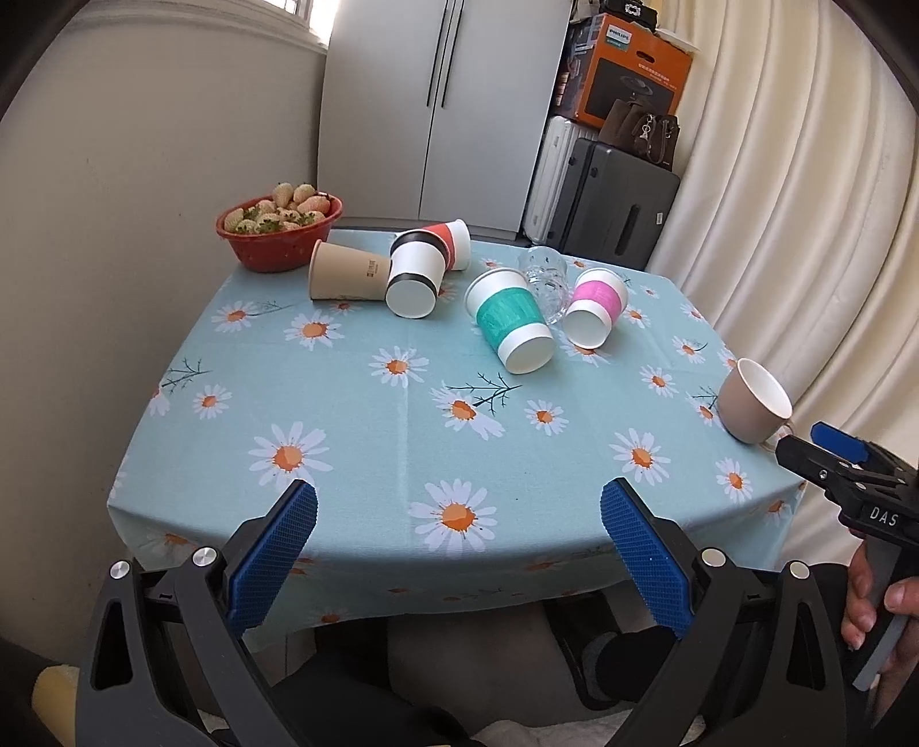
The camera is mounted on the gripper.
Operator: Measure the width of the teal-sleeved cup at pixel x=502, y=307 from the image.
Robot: 2.4 in
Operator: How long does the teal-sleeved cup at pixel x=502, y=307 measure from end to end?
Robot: 4.4 in
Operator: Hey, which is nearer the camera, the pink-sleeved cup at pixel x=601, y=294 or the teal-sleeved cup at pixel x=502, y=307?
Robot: The teal-sleeved cup
